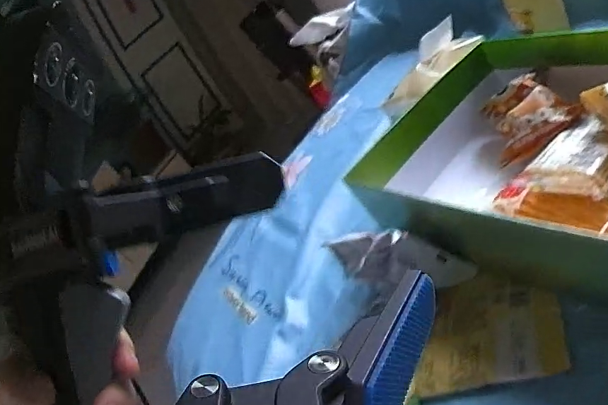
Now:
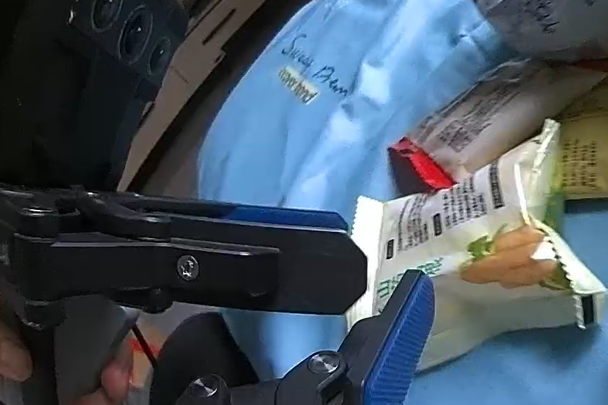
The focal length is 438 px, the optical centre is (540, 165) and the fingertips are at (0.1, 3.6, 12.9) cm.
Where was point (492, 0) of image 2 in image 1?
[356, 265]
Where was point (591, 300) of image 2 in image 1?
out of view
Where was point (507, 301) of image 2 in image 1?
out of view
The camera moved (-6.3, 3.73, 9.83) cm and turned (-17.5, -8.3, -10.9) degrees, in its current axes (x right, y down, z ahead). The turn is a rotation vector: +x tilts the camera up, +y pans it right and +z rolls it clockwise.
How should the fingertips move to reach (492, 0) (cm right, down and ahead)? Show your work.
Match in image 1: (356, 265)
Lens distortion: too large to triangulate
Estimated depth ≈ 19.4 cm
Right of the camera ≈ -2.3 cm
Down from the camera ≈ -7.7 cm
Offset = (right, down, depth) - fingertips = (-2.3, -7.7, 19.4) - (0.1, 3.6, 12.9) = (-2.4, -11.3, 6.5) cm
Between the fingers? no
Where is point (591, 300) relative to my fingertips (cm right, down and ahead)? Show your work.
Match in image 1: out of view, so can't triangulate
Estimated depth ≈ 12.8 cm
Right of the camera ≈ 1.5 cm
Down from the camera ≈ 4.1 cm
Offset = (right, down, depth) - fingertips = (1.5, 4.1, 12.8) - (0.1, 3.6, 12.9) = (1.4, 0.5, -0.1) cm
Between the fingers? yes
